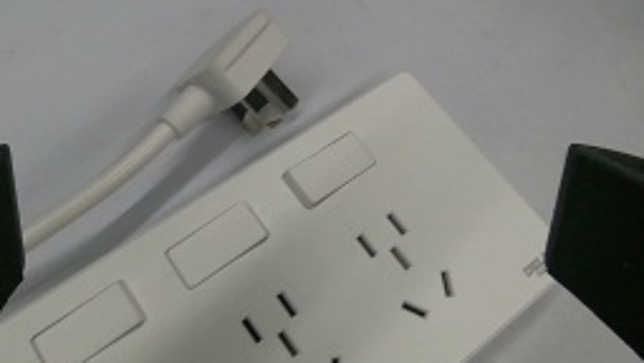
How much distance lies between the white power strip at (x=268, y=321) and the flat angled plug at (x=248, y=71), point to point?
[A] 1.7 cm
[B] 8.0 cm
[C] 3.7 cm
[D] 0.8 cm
[B] 8.0 cm
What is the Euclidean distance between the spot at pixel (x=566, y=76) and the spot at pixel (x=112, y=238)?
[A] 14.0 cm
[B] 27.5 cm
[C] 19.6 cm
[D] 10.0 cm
[C] 19.6 cm
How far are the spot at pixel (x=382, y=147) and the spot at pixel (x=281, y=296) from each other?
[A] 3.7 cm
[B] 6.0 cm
[B] 6.0 cm
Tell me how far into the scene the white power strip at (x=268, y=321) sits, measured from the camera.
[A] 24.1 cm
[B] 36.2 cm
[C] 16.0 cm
[C] 16.0 cm
